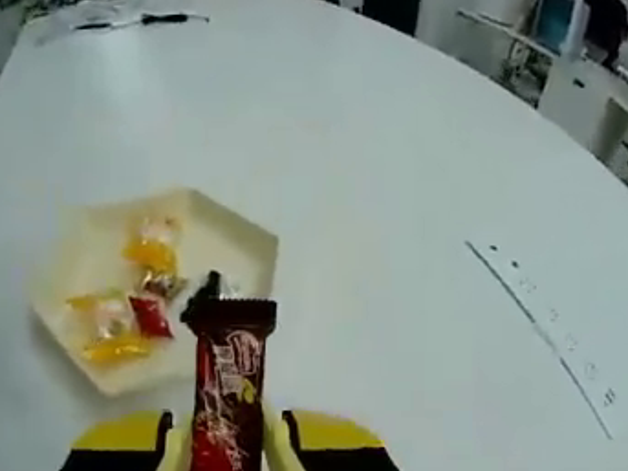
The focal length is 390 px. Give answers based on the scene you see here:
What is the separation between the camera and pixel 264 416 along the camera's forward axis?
0.400 feet

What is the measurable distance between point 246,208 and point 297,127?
7.92 inches

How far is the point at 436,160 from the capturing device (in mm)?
557

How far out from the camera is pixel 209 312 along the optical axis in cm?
15.0

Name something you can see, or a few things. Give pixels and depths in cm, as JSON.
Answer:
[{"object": "red snack bar", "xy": [227, 420], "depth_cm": 12.3}]

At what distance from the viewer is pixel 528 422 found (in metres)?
0.282

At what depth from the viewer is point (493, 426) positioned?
27.7cm

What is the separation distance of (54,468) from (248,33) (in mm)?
999

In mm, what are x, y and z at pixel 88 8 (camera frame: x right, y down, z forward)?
(-777, -861, 1072)

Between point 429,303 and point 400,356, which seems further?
point 429,303

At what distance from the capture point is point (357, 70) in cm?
78.5

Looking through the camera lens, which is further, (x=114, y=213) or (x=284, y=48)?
(x=284, y=48)

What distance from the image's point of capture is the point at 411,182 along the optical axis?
1.645 feet

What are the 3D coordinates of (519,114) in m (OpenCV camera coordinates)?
(0.494, -0.276, 0.790)

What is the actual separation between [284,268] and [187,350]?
12.4 centimetres

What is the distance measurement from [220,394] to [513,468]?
276 mm

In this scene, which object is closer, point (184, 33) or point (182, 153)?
point (182, 153)

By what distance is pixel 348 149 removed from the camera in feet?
1.759
